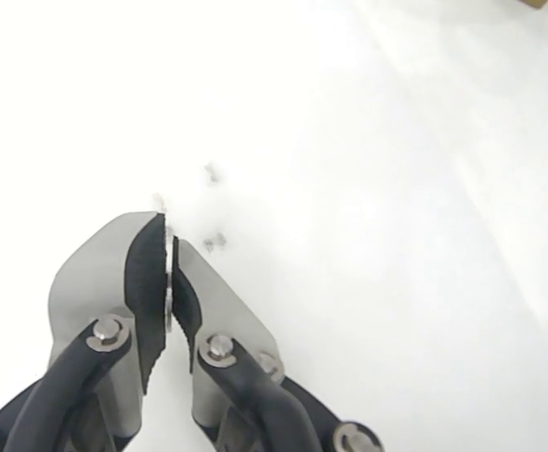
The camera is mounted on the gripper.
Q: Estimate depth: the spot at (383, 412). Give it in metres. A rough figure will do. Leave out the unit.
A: 0.14
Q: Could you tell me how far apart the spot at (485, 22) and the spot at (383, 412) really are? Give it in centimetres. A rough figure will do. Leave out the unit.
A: 15
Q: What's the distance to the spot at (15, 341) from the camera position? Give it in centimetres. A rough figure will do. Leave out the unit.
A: 15
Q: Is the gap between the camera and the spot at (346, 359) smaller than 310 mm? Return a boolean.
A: True
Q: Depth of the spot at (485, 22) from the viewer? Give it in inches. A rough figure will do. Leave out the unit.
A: 7
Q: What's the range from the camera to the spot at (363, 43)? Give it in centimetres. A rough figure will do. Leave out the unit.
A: 17
